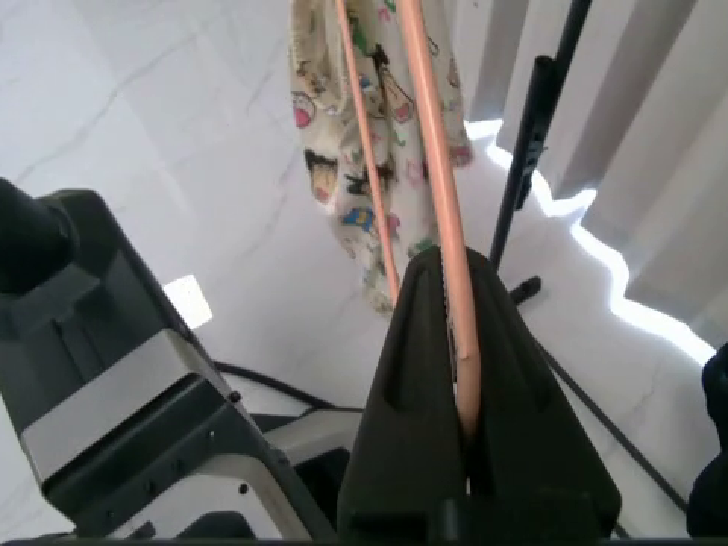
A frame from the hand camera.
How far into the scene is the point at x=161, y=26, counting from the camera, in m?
1.825 m
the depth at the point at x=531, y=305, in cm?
123.9 cm
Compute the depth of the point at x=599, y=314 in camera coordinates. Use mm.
1198 mm
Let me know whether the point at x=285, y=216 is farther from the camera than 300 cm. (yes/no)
No
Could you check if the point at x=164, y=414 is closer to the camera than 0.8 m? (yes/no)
Yes
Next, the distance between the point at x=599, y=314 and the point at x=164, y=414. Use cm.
109.4 cm
